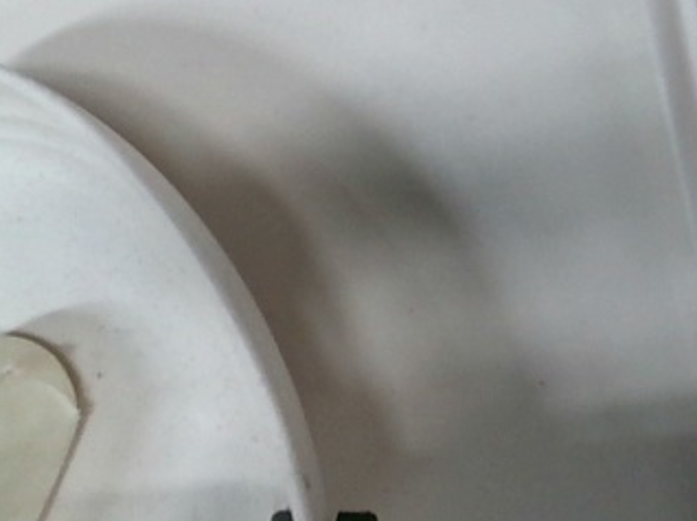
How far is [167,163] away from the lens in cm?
19.3

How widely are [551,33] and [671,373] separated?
6.3 centimetres

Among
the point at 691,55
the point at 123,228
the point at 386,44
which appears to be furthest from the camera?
the point at 123,228

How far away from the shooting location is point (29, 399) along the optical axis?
7.49 inches

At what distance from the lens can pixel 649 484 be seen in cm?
15.2

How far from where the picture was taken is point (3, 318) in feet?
0.689

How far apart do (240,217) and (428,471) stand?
6.7cm

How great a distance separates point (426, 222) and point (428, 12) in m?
0.039

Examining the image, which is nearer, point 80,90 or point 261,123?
point 261,123

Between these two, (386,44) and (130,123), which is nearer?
(386,44)

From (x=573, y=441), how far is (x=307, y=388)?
0.192 ft

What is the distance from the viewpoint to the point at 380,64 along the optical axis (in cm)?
16.1

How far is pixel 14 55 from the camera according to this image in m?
0.210

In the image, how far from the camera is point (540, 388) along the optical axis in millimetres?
159

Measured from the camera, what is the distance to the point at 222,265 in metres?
0.161

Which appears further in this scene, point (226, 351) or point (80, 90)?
point (80, 90)

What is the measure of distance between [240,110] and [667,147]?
87mm

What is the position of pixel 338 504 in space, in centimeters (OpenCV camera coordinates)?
(-0.2, 5.4, 18.8)

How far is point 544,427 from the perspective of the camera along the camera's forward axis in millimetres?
160

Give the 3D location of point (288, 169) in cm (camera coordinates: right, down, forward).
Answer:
(-1.2, -1.9, 17.7)

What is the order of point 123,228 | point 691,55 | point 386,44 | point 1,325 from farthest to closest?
point 1,325
point 123,228
point 386,44
point 691,55

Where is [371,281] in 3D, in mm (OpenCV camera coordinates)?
(5, 4, 172)

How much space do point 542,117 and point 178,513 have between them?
0.391ft
